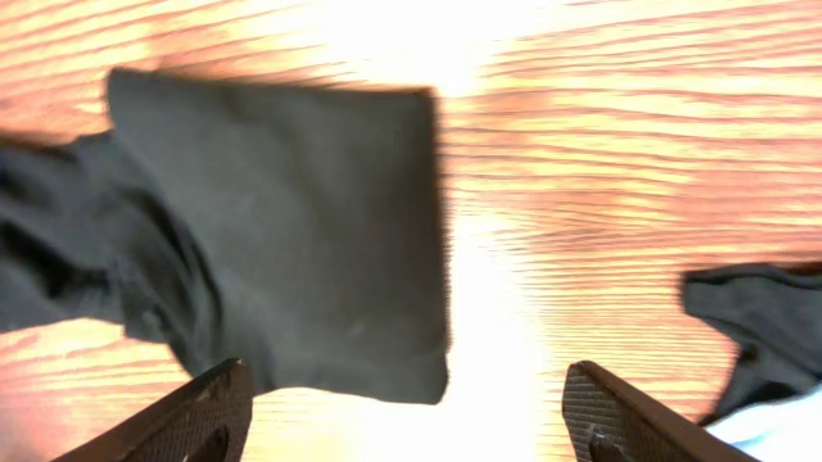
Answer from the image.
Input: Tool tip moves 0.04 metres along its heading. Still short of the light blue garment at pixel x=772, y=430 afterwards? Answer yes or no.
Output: yes
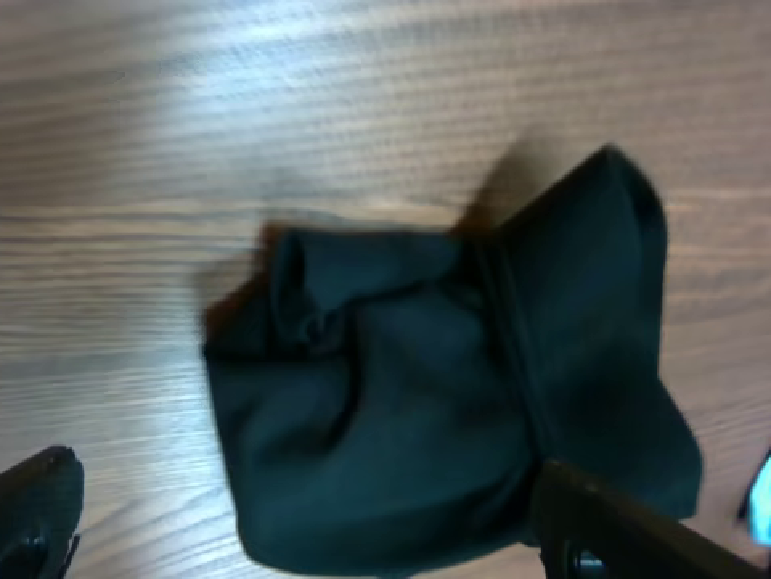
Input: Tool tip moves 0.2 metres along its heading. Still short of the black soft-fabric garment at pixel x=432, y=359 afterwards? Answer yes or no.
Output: no
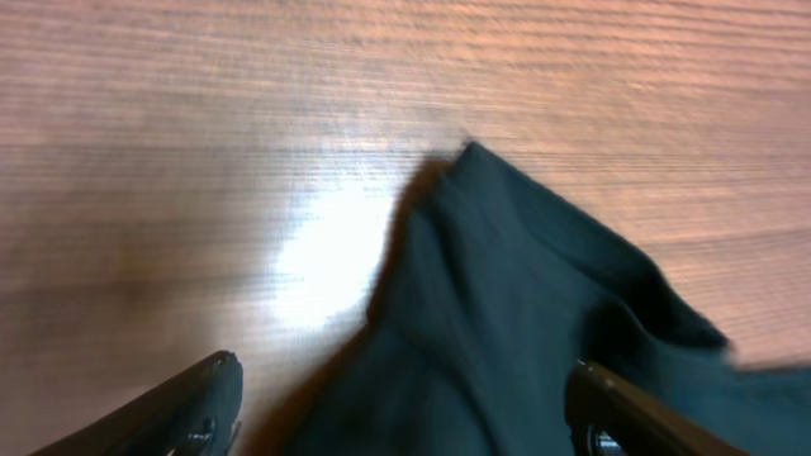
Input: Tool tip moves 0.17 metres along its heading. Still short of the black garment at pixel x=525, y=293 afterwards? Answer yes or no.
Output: no
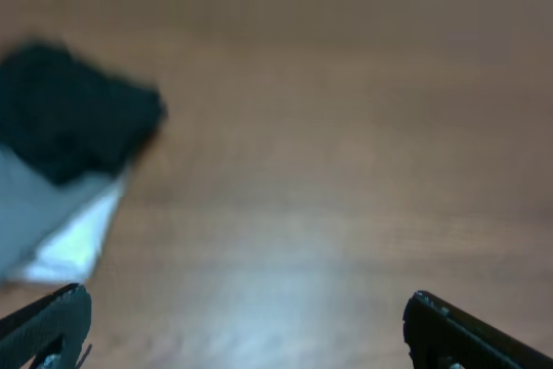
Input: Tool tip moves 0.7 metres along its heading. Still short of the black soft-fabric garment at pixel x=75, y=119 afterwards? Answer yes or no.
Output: no
